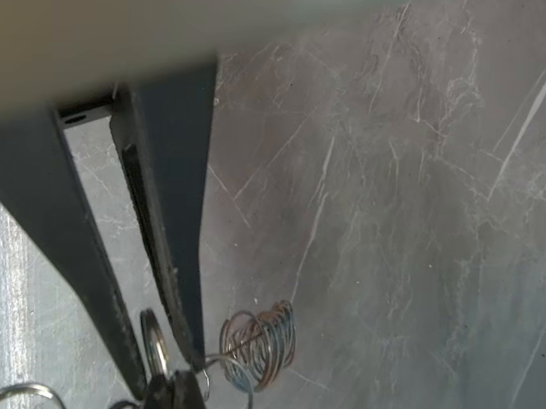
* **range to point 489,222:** 33.6 centimetres.
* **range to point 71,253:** 8.2 centimetres.
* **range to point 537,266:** 33.8 centimetres.
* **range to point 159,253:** 10.4 centimetres.
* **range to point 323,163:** 31.3 centimetres.
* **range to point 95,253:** 8.5 centimetres.
